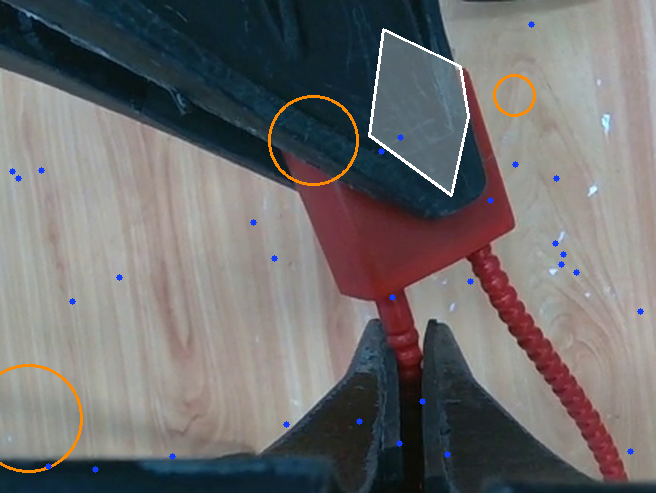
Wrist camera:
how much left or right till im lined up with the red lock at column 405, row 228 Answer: 0.001 meters left
